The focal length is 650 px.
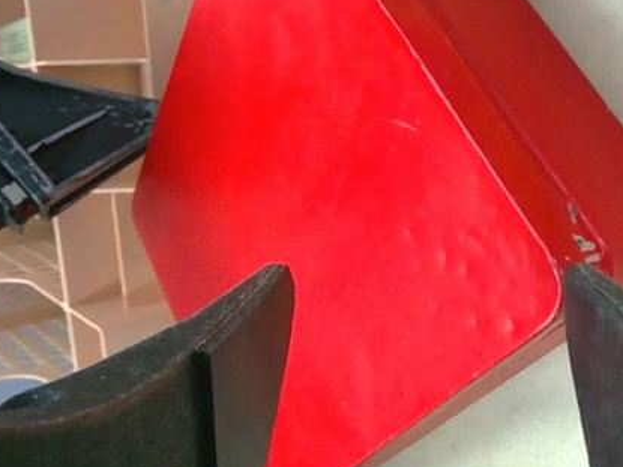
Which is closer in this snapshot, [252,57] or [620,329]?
[620,329]

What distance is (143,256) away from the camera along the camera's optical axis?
45.3cm

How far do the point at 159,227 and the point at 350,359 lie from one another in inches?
6.09

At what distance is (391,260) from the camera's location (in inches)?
8.27

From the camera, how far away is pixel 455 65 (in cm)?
18.7

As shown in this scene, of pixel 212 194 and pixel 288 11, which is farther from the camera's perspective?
pixel 212 194

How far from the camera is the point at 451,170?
0.18 meters

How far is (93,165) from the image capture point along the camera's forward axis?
13.68 inches

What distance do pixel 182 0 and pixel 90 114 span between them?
0.358ft

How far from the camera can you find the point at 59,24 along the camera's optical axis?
0.44 meters

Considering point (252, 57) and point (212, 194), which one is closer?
point (252, 57)

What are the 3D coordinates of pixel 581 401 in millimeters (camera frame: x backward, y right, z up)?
(-125, 54, -34)

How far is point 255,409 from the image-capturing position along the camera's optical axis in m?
0.12

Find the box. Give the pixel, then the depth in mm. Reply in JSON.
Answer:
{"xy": [356, 138], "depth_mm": 212}

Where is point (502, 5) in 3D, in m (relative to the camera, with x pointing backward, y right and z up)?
(-0.220, 0.067, 0.081)

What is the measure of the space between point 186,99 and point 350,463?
169 mm

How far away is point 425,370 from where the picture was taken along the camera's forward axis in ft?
0.68

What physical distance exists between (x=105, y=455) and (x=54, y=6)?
0.42 metres
